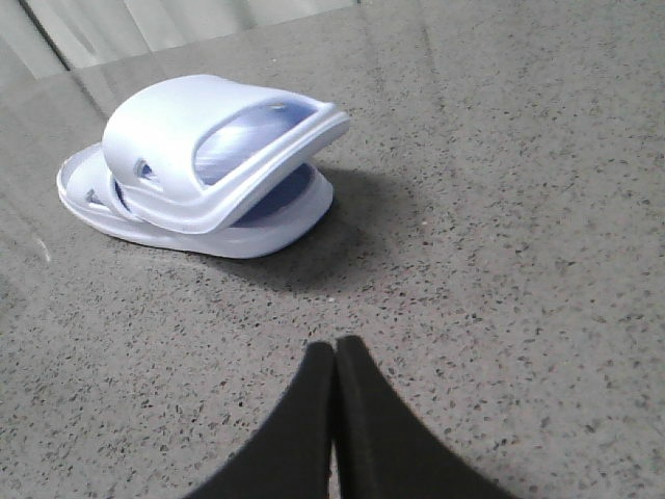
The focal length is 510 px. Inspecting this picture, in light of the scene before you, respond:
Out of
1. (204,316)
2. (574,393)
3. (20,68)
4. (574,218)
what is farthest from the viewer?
(20,68)

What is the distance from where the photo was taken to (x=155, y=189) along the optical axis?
0.25 metres

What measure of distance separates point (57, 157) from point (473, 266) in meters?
0.51

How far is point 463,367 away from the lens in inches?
7.79

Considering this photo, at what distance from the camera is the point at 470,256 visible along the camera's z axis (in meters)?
0.24

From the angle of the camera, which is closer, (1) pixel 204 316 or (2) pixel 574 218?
(2) pixel 574 218

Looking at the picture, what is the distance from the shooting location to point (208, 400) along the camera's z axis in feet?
0.76

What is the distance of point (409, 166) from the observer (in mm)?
314

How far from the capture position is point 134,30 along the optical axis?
789 millimetres

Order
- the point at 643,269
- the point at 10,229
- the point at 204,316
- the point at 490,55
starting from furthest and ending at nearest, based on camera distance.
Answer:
1. the point at 10,229
2. the point at 490,55
3. the point at 204,316
4. the point at 643,269

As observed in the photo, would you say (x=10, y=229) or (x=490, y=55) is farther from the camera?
(x=10, y=229)

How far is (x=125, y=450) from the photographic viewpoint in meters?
0.23

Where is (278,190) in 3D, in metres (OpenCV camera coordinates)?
(-0.032, -0.026, 0.280)

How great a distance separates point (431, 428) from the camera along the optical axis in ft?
0.60

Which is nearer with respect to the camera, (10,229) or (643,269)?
(643,269)

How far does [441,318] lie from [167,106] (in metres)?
0.17

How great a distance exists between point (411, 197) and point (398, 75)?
0.556ft

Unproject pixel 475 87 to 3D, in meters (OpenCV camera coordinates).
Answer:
(0.097, -0.106, 0.359)

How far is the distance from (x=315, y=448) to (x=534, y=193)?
21.7 cm

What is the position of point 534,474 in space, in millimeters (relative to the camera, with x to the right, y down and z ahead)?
(62, 74, 162)

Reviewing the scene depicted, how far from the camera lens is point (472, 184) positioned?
0.918 ft

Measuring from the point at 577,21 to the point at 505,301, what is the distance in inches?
10.74

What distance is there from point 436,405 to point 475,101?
0.740ft
